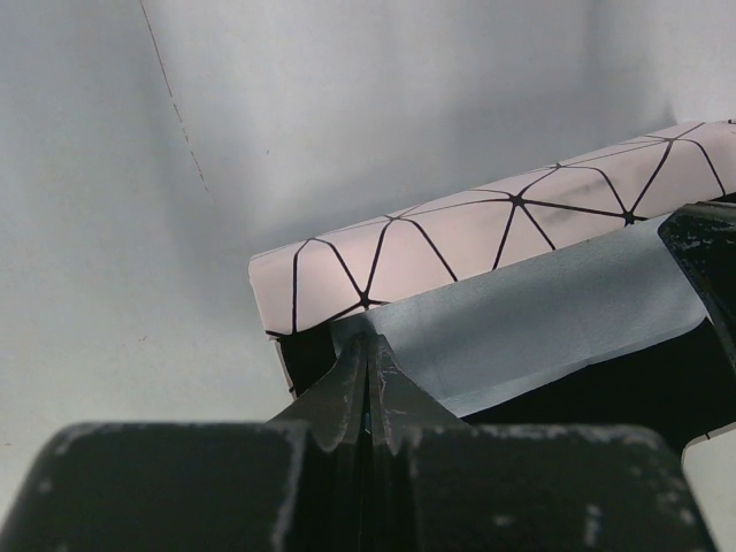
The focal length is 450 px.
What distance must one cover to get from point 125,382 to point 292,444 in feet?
0.43

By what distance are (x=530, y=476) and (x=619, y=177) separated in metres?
0.13

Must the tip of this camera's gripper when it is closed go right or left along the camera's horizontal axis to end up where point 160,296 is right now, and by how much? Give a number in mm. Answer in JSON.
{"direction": "left", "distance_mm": 64}

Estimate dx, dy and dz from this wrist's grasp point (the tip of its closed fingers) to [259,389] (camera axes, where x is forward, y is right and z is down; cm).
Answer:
(0.3, -3.6, 2.0)

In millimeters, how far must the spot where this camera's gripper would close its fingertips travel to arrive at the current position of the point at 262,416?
47

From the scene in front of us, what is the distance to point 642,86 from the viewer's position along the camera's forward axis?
0.16 m

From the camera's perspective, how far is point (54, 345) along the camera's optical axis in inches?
5.38

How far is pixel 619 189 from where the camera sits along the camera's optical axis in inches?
5.22

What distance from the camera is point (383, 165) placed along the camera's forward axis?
145 mm

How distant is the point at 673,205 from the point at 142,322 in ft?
0.55

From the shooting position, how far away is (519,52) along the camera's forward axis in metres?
0.15

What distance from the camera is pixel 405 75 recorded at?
0.462ft

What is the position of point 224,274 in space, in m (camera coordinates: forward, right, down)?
(0.143, -0.047, -0.002)

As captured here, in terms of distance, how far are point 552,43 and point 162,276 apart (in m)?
0.15

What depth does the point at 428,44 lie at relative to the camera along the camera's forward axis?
0.14m

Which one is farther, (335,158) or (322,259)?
(335,158)

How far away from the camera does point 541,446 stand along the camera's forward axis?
33mm

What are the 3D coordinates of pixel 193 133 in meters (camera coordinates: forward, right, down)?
(0.133, -0.053, -0.043)

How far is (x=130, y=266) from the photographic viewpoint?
0.14 m

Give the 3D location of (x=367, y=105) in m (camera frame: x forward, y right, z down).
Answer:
(0.141, -0.001, -0.055)

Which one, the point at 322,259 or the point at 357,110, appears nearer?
the point at 322,259

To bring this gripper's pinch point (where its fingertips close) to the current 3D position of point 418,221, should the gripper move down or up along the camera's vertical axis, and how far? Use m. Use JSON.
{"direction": "up", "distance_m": 0.034}

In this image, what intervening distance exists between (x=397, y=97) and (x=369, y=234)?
4.9cm

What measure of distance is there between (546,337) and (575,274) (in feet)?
0.08
